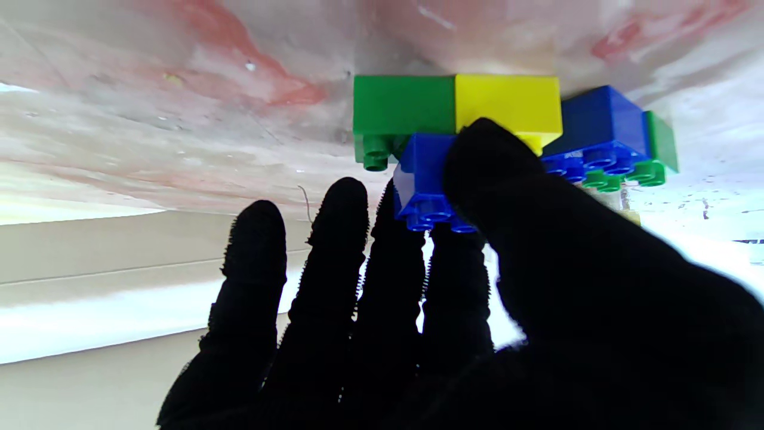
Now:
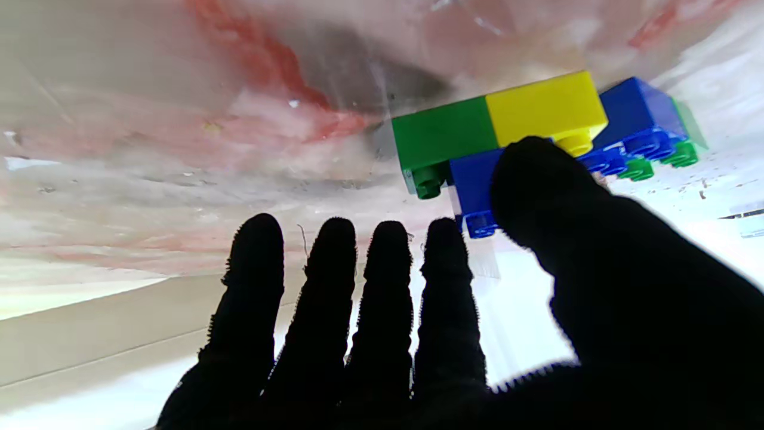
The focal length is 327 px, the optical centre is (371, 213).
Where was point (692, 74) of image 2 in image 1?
[671, 93]
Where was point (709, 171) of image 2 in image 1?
[708, 192]
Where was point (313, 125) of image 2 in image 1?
[274, 89]
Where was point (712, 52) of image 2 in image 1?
[690, 73]
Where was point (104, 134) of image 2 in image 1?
[73, 71]
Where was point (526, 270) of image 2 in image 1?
hidden
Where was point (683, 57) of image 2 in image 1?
[658, 75]
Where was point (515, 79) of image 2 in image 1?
[475, 72]
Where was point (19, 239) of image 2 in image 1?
[18, 154]
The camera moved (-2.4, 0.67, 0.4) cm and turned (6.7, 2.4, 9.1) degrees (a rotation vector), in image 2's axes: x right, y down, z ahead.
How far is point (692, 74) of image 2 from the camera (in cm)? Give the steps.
Match in image 1: (671, 93)
Lens distortion: small
With the camera's turn undone = (671, 93) rotated by (-6.7, -2.4, -9.1) degrees = (617, 97)
Disparity in x = 617 - 692 = -75 px
Pixels from centre = 617 - 371 = 246 px
Depth = (focal length * move right - pixels from centre * move ahead) / disparity = (327 * (-2.4) - 246 * 0.4) / (-75) = (-784.8 - 98.4) / (-75) = -883.2 / (-75) = 11.8 cm
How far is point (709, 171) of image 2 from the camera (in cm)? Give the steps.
Match in image 1: (708, 192)
Lens distortion: too large to triangulate
Depth by eye ≈ 25.5 cm
